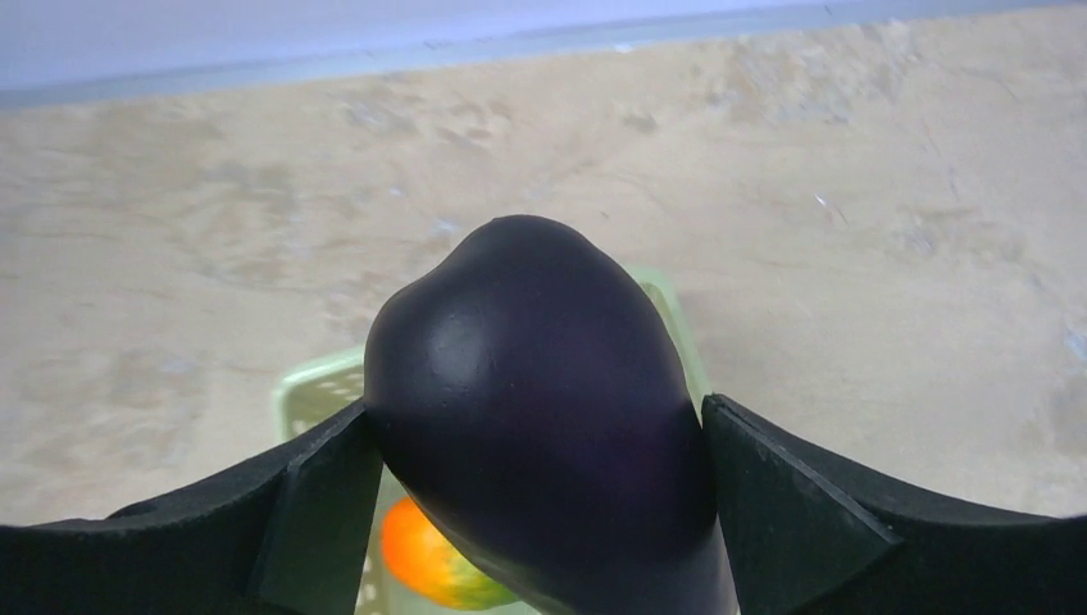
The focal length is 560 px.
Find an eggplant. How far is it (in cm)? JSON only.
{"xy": [533, 419], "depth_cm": 10.9}
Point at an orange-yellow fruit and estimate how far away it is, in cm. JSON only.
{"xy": [428, 564], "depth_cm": 27.5}
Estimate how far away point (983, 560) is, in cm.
5.3
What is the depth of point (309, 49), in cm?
45.0
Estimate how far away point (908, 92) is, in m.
0.393
